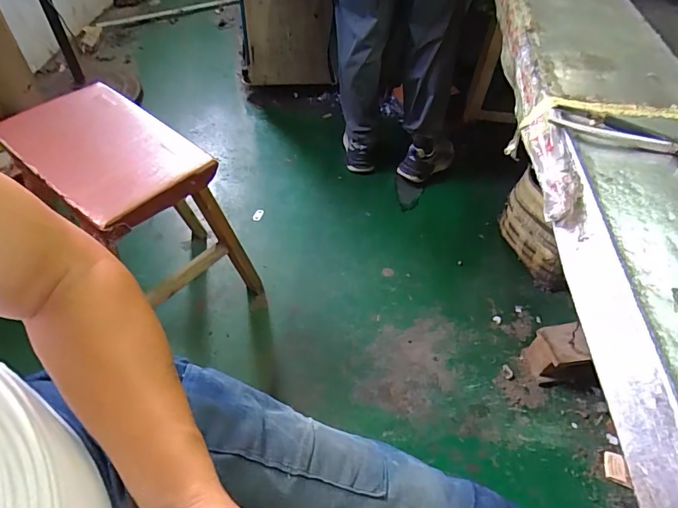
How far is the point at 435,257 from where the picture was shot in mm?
1301

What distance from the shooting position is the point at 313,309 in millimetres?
1152

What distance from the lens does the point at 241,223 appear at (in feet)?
4.36

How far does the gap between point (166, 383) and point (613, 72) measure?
0.76 m

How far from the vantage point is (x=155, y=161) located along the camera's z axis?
2.452 ft

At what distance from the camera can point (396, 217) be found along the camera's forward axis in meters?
1.41

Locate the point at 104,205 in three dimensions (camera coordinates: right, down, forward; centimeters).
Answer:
(-39.8, -8.4, 73.3)

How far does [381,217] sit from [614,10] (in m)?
0.78

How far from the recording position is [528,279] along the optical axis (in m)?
1.27

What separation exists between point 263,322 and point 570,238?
2.724ft

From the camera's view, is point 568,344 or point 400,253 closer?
point 568,344

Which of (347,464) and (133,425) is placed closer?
(133,425)

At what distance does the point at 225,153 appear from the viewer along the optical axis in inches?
61.67

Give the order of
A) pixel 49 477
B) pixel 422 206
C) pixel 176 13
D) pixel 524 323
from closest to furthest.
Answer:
pixel 49 477
pixel 524 323
pixel 422 206
pixel 176 13

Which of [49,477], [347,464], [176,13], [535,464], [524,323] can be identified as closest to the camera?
[49,477]

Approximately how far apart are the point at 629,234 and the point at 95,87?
95.6 centimetres

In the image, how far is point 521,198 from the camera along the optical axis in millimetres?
1256

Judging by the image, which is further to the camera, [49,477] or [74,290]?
[74,290]

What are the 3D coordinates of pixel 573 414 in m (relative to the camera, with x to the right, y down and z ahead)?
(0.552, 0.377, 1.030)

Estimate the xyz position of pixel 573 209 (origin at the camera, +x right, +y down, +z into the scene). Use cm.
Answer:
(25.4, -4.9, 46.9)

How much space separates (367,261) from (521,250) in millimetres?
458

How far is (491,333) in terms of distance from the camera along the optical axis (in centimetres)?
113.7

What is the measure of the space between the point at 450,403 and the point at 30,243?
0.94 meters
